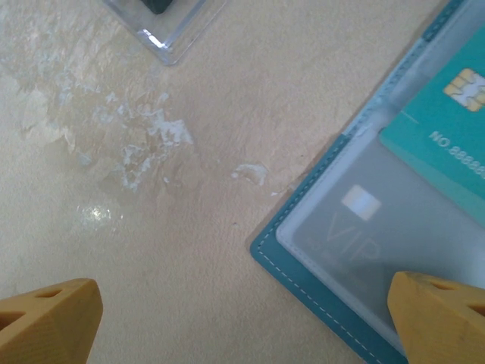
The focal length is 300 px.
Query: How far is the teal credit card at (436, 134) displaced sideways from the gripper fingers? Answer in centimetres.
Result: 6.2 centimetres right
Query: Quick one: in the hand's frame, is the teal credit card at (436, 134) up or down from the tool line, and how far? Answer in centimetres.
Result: 4.4 centimetres up
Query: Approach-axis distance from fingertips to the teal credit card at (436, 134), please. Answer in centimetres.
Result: 2.2 centimetres
